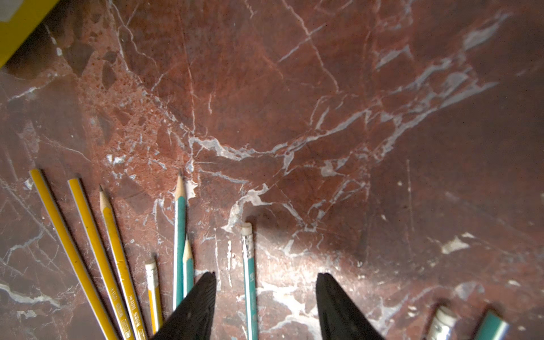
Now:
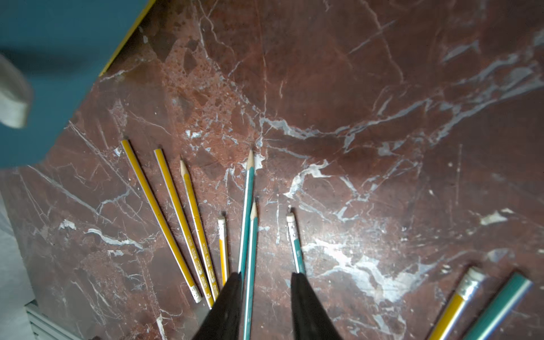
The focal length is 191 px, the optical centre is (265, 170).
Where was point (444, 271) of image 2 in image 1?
[410, 314]
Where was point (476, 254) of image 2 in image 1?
[443, 290]
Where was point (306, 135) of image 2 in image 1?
[241, 155]
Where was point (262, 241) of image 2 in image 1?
hidden
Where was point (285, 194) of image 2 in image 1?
[223, 227]
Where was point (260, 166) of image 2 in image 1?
[193, 194]
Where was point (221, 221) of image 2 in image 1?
[149, 266]
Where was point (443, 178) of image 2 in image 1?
[394, 200]
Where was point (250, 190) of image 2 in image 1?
[180, 225]
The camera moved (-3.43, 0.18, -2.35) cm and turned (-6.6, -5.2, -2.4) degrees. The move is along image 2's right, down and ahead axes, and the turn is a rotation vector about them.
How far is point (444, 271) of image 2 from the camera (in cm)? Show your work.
Match in image 1: (410, 314)
Lens distortion: small, but non-square pixels can throw off triangulation
Depth by eye ≈ 12.9 cm
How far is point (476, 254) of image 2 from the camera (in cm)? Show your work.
Match in image 1: (443, 290)
Lens distortion: small, but non-square pixels can throw off triangulation
Depth by eye ≈ 12.1 cm
